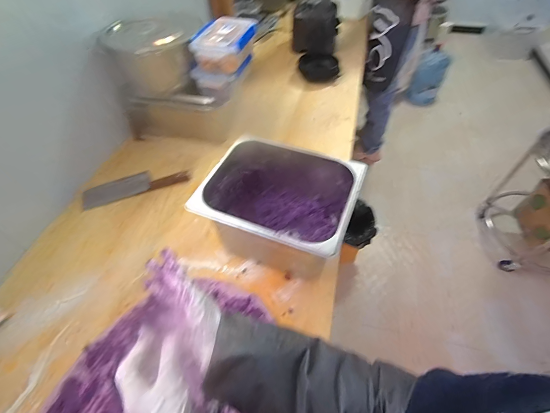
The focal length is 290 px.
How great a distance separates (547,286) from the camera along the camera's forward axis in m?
1.358

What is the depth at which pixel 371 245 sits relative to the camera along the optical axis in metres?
1.552

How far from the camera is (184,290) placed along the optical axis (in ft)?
1.207

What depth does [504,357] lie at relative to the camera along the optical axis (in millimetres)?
1260

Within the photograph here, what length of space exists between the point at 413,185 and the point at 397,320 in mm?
858

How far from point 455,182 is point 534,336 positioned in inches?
34.07

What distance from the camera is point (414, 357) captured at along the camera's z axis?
126.8 centimetres

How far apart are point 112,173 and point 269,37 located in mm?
1140

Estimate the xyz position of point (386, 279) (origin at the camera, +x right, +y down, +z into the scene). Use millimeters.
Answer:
(559, 368, 1473)

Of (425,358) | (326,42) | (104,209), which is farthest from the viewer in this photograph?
(326,42)

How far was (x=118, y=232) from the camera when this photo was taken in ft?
2.533

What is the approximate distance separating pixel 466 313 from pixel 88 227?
1588 mm

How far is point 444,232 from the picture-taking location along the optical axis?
1.641m

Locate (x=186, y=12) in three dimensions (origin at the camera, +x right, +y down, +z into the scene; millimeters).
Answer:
(-405, -892, 1347)

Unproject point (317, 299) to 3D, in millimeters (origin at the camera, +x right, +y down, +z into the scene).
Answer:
(93, 204, 648)

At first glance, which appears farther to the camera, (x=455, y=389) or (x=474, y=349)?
(x=474, y=349)

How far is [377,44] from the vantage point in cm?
152.2

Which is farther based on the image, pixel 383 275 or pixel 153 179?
pixel 383 275

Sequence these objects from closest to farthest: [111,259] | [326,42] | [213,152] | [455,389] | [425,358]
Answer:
[455,389] < [111,259] < [213,152] < [425,358] < [326,42]

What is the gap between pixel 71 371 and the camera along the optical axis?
57.0 centimetres

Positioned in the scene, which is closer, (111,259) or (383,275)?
(111,259)

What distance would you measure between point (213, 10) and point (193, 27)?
20.5 cm

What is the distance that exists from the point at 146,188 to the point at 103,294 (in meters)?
0.318
